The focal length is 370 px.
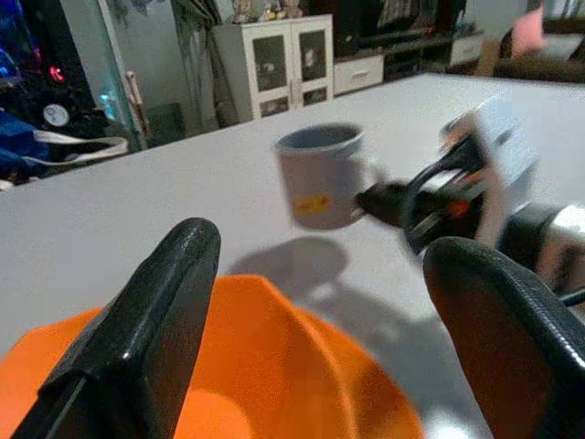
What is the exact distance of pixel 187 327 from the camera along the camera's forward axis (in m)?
0.08

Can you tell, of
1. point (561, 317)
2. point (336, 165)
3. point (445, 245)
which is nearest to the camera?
point (561, 317)

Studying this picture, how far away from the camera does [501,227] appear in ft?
0.68

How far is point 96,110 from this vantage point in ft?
3.29

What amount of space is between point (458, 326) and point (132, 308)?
71mm

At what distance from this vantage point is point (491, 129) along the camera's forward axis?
19.6 centimetres

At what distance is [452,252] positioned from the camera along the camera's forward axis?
89 millimetres

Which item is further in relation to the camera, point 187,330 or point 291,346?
point 291,346

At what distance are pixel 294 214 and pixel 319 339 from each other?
15.4cm

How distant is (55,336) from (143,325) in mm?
210

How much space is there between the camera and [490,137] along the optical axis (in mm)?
195

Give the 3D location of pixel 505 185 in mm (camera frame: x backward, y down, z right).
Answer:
(-198, -19, 112)

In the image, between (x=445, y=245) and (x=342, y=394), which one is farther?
(x=342, y=394)

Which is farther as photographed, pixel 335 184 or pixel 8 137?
pixel 8 137

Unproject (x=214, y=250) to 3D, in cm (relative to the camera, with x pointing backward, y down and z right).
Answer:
(-9.4, 0.7, -2.1)

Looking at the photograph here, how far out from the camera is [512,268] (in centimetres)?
7.6

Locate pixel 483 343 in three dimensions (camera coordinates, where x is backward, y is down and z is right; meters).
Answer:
(-0.077, 0.026, 0.039)

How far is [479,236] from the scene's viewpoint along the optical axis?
0.704 feet

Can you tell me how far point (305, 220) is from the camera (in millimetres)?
333

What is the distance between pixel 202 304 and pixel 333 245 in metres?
0.29

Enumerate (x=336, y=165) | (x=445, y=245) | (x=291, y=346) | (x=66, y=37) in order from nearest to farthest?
(x=445, y=245)
(x=291, y=346)
(x=336, y=165)
(x=66, y=37)

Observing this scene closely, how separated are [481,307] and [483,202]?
16.0 cm

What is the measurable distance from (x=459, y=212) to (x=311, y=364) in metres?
0.12
